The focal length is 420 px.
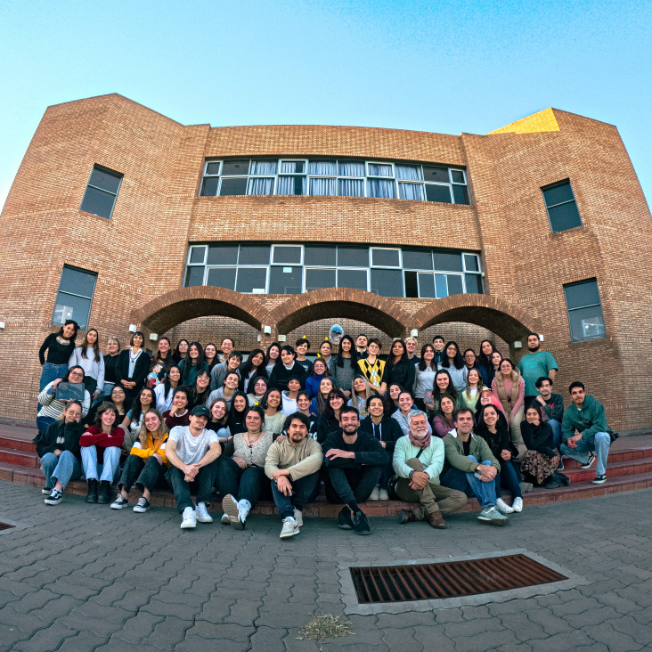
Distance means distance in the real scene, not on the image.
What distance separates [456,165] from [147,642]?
15.2 m

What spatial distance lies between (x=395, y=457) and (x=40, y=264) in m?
11.0

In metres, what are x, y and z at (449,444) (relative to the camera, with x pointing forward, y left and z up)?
(5.04, -1.48, -1.43)

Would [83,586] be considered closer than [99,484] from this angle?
Yes

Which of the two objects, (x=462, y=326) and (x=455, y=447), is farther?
(x=462, y=326)

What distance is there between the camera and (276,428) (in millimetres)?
5262

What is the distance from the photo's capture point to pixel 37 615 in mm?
2299

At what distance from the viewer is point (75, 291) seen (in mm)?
11391

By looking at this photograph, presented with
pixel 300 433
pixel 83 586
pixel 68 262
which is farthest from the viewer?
pixel 68 262

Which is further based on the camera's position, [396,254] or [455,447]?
[396,254]

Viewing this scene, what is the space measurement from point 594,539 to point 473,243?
10.8 meters

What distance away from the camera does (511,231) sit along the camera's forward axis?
1334 centimetres

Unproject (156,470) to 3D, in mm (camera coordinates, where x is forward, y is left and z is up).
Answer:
(4824, 1946, -1660)

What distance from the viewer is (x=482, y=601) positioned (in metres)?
2.67

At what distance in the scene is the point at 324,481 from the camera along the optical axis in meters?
4.88

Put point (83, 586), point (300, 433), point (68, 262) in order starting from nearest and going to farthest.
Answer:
point (83, 586) → point (300, 433) → point (68, 262)

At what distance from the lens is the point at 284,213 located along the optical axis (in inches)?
520

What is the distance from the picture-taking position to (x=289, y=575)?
10.3 ft

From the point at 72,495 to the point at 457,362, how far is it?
234 inches

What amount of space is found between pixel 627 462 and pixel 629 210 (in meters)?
9.37

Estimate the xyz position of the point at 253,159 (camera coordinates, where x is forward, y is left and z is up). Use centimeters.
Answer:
(1436, 248, 567)

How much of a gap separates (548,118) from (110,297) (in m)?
14.9

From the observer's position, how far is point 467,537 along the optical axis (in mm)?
4059
